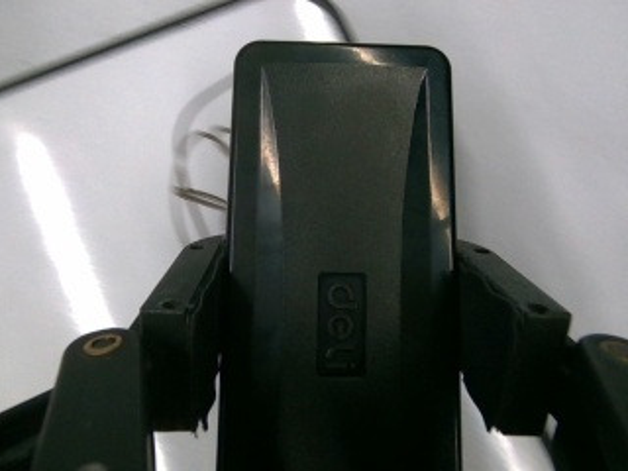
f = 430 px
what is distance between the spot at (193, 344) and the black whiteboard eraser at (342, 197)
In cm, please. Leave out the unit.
3.7
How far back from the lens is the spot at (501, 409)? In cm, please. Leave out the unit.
6.9
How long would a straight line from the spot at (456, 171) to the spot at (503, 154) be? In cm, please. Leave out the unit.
1.6
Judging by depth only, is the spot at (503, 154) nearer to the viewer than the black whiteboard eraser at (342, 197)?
No
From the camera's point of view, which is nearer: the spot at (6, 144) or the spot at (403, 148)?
spot at (403, 148)
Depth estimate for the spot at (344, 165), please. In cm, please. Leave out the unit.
8.1
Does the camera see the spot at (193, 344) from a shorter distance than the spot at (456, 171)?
Yes
